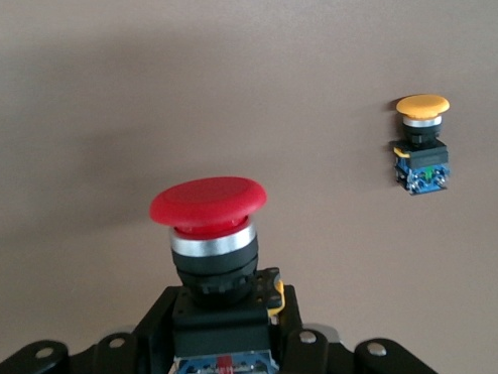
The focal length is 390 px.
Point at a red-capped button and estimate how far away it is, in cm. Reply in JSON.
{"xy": [207, 207], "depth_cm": 11.9}
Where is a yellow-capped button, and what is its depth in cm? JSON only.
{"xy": [422, 106], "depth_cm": 30.1}
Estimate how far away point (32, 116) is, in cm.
29.8
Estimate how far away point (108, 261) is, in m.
0.34
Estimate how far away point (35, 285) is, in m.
0.35
